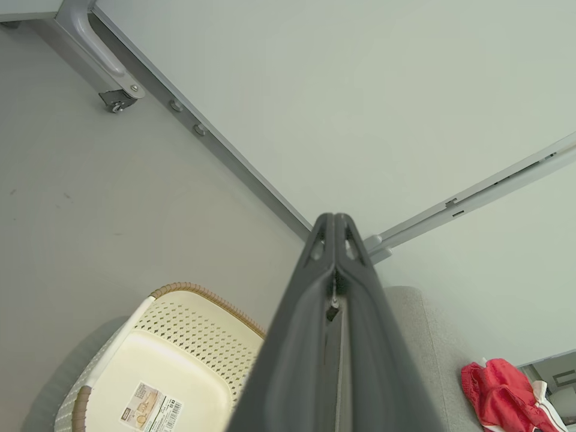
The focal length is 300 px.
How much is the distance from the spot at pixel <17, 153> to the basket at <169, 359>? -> about 0.429 meters
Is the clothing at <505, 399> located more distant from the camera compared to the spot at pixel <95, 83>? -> no
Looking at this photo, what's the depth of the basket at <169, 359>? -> about 0.537 meters
